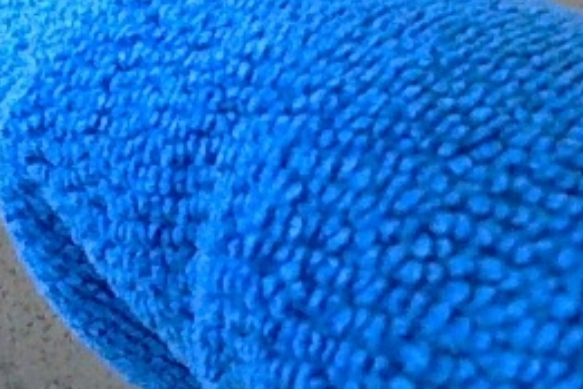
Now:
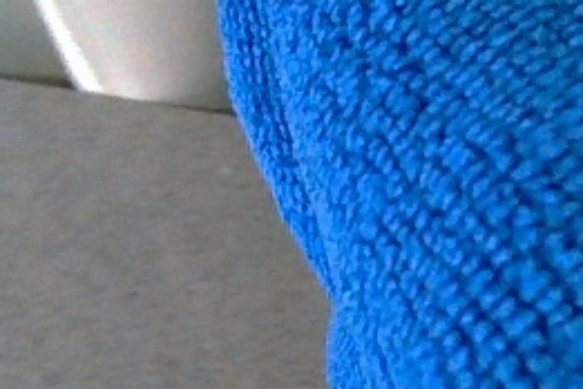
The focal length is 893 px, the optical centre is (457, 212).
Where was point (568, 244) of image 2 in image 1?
moved
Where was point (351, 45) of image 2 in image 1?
moved
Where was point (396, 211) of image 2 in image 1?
moved
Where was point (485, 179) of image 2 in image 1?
moved
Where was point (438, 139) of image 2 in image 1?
moved
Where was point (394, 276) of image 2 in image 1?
moved
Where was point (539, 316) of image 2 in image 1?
moved
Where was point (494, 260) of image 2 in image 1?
moved
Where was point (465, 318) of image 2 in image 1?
moved
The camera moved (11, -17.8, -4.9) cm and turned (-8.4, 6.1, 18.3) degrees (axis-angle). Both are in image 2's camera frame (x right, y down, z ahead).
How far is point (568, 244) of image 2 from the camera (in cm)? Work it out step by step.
In image 1: it moved, so can't triangulate
Depth ≈ 6.6 cm
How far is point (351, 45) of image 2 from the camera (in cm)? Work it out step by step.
In image 1: it moved, so can't triangulate
Depth ≈ 8.0 cm
